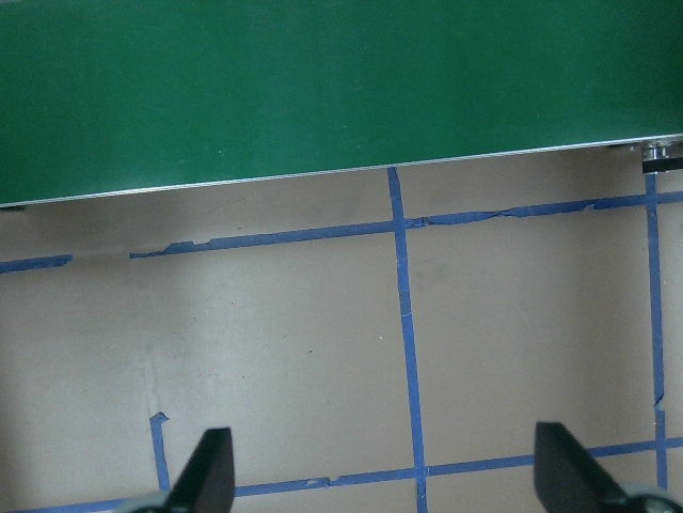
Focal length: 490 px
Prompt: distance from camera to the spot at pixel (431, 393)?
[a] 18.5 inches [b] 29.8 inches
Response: a

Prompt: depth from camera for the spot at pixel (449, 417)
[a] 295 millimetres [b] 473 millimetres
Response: b

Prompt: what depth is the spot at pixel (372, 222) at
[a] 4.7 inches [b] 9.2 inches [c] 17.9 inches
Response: c

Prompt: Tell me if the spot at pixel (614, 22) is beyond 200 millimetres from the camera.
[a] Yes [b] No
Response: a

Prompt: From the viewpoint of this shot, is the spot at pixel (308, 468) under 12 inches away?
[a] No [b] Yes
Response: a

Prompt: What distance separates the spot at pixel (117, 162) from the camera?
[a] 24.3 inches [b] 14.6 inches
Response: b

